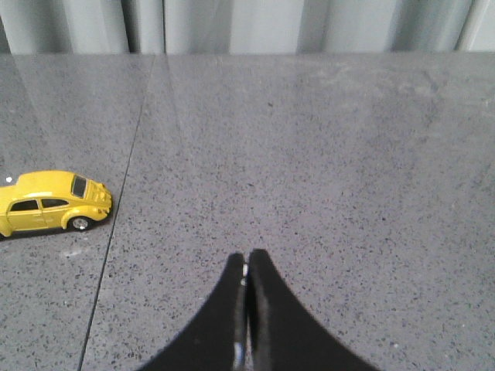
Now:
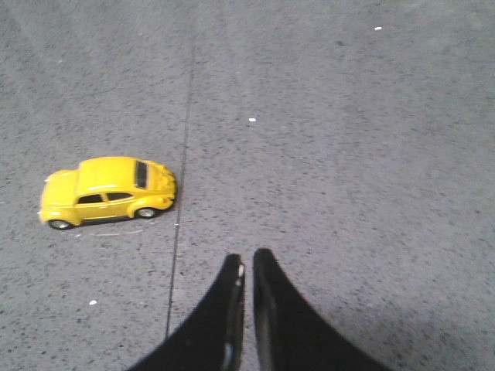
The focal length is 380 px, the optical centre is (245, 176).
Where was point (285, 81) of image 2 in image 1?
[221, 128]
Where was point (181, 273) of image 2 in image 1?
[110, 275]
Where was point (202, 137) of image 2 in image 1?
[143, 167]
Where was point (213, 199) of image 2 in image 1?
[148, 215]
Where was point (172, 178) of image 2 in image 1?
[110, 196]
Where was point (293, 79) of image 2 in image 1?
[229, 127]
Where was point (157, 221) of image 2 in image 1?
[90, 233]
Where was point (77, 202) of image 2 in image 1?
[11, 209]
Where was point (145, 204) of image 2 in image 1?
[80, 213]
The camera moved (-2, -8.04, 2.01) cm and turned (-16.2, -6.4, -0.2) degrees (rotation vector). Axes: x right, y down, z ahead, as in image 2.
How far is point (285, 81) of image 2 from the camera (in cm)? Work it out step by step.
Match in image 1: (221, 128)
Lens distortion: small
Without the rotation = (221, 128) rotated by (16.2, 6.4, 0.2) degrees = (264, 12)
Parallax in y = 12 − 81 = -69 px
Pixels from centre = 12 − 176 = -164 px
Depth = (focal length × move down − pixels from centre × move ahead) ÷ parallax = (380 × (-8.04) − (-164) × 2.01) ÷ (-69) = (-3055.2 − (-329.64)) ÷ (-69) = -2725.56 ÷ (-69) = 39.5 cm
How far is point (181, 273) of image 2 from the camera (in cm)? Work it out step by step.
Match in image 1: (110, 275)
Lens distortion: small
Without the rotation = (110, 275) rotated by (16.2, 6.4, 0.2) degrees = (160, 164)
Parallax in y = 164 − 273 = -109 px
Pixels from centre = 164 − 176 = -12 px
Depth = (focal length × move down − pixels from centre × move ahead) ÷ parallax = (380 × (-8.04) − (-12) × 2.01) ÷ (-109) = (-3055.2 − (-24.12)) ÷ (-109) = -3031.08 ÷ (-109) = 27.8 cm
